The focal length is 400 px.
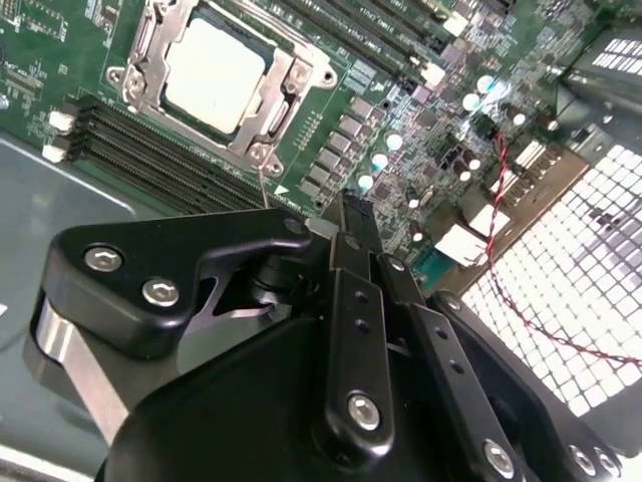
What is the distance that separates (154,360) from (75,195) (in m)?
0.187

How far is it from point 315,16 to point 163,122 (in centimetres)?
9.6

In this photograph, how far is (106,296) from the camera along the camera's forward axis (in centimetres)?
6.7

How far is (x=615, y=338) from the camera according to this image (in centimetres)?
12.7

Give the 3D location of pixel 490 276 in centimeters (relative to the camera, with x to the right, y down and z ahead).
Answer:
(8.5, 1.9, 19.8)

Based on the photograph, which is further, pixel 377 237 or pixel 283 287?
pixel 377 237

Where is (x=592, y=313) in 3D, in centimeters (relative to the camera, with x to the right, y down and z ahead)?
(9.6, 2.7, 13.9)

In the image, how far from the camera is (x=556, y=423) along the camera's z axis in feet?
0.282

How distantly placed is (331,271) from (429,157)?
0.437 feet

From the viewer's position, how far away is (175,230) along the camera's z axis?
90 millimetres

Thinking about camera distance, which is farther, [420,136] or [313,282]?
[420,136]

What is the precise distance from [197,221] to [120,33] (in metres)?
0.151

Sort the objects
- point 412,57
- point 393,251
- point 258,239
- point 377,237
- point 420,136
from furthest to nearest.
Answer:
point 393,251 > point 420,136 > point 412,57 > point 377,237 > point 258,239

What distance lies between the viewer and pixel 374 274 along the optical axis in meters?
0.123

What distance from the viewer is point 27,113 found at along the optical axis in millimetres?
217

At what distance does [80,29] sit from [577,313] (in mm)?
254

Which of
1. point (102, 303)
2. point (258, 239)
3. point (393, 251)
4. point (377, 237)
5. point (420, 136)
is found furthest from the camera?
point (393, 251)

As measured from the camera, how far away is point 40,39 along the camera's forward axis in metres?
0.197

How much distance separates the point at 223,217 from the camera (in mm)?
104

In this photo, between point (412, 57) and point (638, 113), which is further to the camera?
point (412, 57)

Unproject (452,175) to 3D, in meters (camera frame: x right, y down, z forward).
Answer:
(0.073, -0.034, 0.217)

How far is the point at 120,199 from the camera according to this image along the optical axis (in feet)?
0.770

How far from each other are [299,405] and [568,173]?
0.568ft
